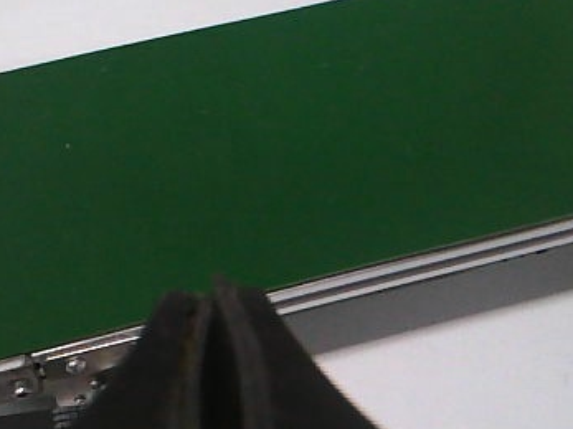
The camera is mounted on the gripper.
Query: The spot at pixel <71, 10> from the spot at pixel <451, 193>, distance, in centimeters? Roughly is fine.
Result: approx. 28 cm
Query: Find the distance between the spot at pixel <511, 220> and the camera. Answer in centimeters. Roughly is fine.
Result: approx. 34 cm
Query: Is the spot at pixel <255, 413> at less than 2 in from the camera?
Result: nope
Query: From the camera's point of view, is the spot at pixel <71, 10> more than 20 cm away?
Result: yep
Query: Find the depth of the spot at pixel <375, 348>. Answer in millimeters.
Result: approx. 379 mm
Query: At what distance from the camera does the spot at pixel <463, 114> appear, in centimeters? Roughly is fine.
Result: approx. 37 cm
